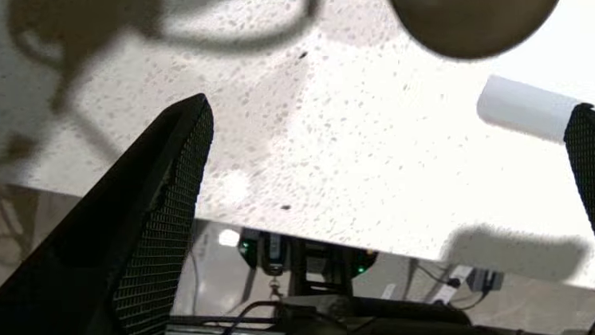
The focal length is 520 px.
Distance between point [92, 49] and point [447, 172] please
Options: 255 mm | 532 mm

255 mm

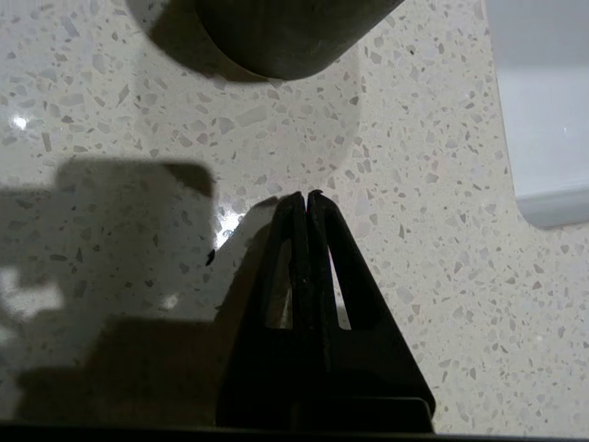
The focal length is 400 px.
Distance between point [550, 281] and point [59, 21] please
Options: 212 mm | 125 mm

212 mm

